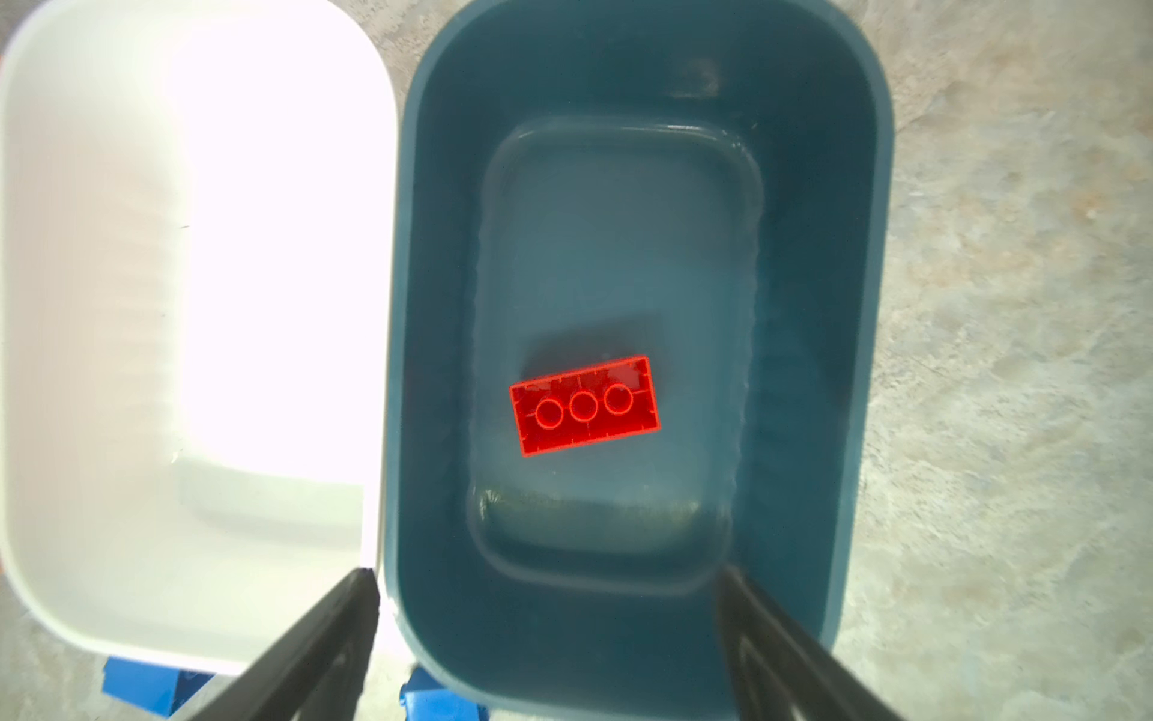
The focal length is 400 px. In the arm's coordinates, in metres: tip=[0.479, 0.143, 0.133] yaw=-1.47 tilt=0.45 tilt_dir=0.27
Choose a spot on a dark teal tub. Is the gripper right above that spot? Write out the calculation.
Dark teal tub: pixel (811, 187)
Going straight down, the gripper lands at: (559, 460)
Gap right in the picture ≈ 0.101 m
Gap up in the picture ≈ 0.112 m
Picture right, in the arm's axes = (cos(yaw), sin(yaw)) = (cos(-1.47), sin(-1.47)) = (0.101, -0.995)
Picture up, in the arm's axes = (-sin(yaw), cos(yaw)) = (0.995, 0.101)
Move = gap right · picture right + gap up · picture up = 0.101 · (0.101, -0.995) + 0.112 · (0.995, 0.101) = (0.122, -0.089) m
New position = tip + move = (0.479, 0.143) + (0.122, -0.089) = (0.601, 0.054) m
Length of the move = √(0.122² + (-0.089)²) = 0.151 m
Lined up (within 0.02 m)? 0.151 ≥ 0.02, so no
